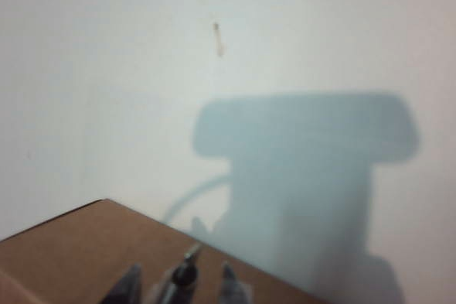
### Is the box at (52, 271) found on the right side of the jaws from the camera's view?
No.

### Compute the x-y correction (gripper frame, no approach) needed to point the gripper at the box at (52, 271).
4.7 centimeters to the left / 2.0 centimeters down.

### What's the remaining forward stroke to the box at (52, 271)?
1.9 centimeters.

